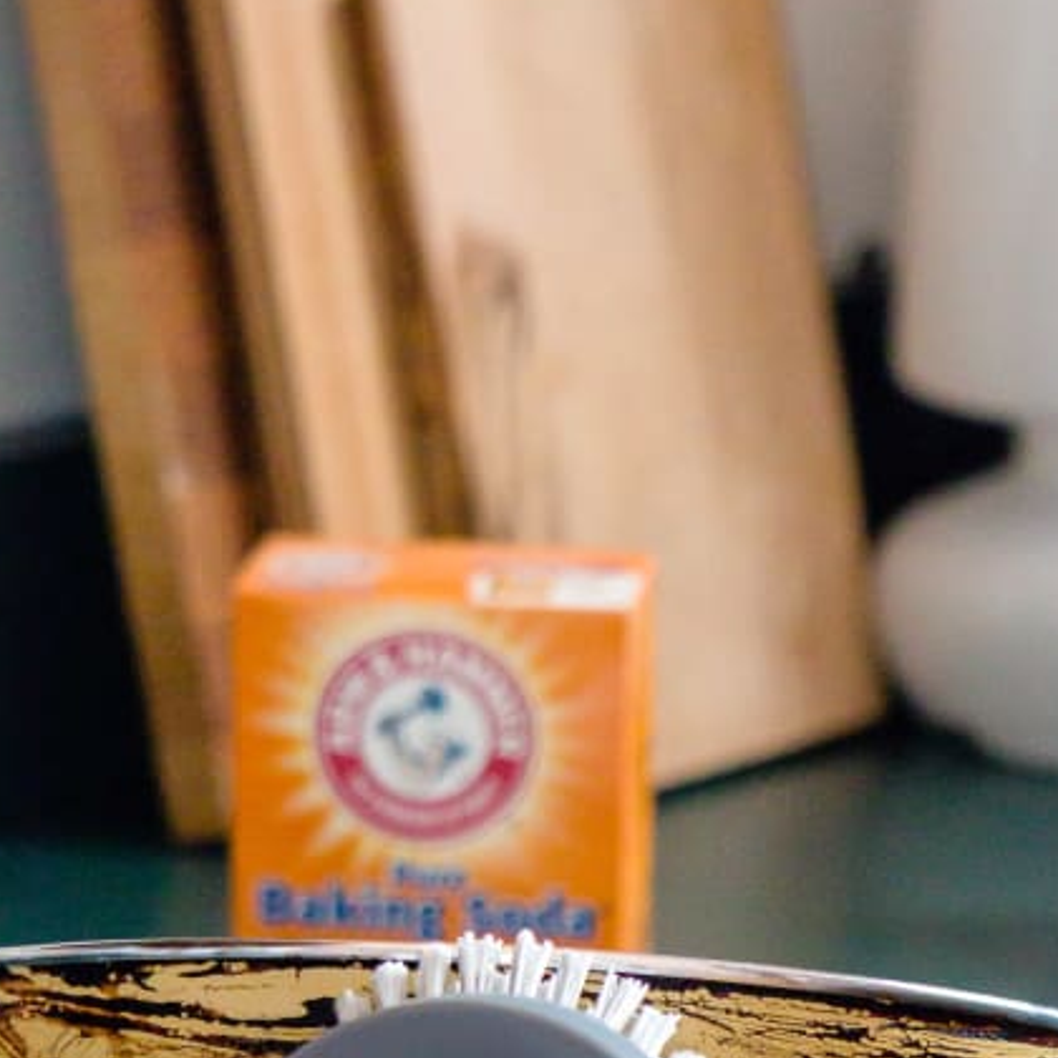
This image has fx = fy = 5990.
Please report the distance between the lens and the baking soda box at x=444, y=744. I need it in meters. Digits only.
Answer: 1.272
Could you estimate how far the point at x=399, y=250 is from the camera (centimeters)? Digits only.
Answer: 157.7
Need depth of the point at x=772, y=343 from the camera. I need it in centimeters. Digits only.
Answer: 170.3
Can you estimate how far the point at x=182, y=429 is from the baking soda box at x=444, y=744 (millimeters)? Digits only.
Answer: 297
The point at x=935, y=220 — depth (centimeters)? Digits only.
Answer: 169.7
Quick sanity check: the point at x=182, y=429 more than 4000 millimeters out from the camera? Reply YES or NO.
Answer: NO.
